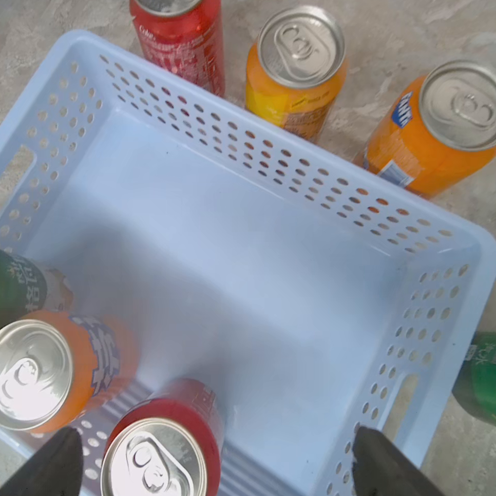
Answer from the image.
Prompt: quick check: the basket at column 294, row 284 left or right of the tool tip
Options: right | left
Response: right

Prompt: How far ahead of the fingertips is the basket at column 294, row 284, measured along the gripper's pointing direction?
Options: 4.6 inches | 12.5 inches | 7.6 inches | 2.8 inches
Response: 7.6 inches

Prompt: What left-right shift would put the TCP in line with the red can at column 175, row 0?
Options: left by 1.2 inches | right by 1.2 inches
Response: left by 1.2 inches

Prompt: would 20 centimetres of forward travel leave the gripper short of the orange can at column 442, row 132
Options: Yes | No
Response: No

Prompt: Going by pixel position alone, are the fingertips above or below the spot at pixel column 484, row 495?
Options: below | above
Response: above

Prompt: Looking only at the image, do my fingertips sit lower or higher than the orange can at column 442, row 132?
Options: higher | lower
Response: lower

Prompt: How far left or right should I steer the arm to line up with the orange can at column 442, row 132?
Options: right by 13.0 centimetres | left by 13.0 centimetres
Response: right by 13.0 centimetres

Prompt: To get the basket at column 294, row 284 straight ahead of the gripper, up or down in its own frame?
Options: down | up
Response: down

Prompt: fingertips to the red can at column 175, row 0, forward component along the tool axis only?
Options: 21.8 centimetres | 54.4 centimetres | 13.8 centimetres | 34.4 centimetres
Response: 21.8 centimetres

